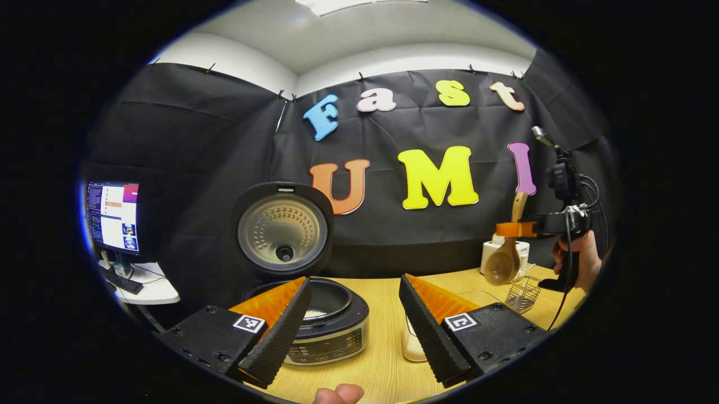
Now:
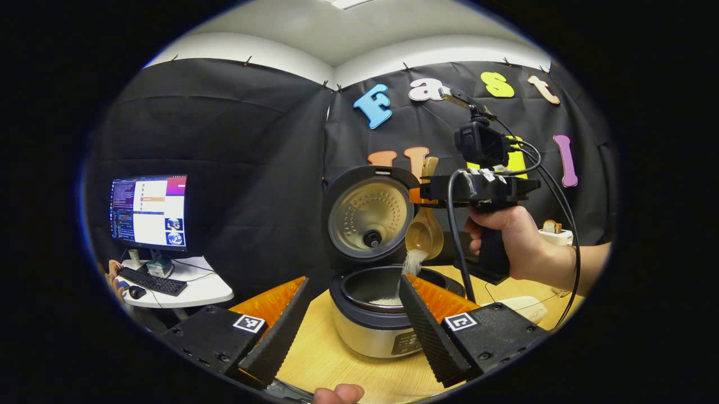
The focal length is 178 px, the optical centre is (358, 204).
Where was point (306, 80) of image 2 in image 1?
[262, 89]
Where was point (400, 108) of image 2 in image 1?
[346, 119]
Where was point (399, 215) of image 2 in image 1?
[311, 230]
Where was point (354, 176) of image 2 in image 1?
[258, 192]
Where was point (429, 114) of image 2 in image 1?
[375, 125]
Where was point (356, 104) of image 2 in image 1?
[305, 115]
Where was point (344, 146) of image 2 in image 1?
[288, 157]
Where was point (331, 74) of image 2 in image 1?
[292, 82]
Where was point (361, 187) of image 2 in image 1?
[267, 203]
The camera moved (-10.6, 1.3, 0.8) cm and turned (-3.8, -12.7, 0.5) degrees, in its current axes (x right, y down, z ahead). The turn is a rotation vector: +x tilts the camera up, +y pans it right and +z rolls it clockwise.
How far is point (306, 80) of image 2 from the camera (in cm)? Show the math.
In image 1: (262, 89)
Lens distortion: too large to triangulate
Depth by eye: about 83.9 cm
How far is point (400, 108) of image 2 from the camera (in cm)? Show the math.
In image 1: (346, 119)
Lens distortion: too large to triangulate
Depth by eye: about 80.7 cm
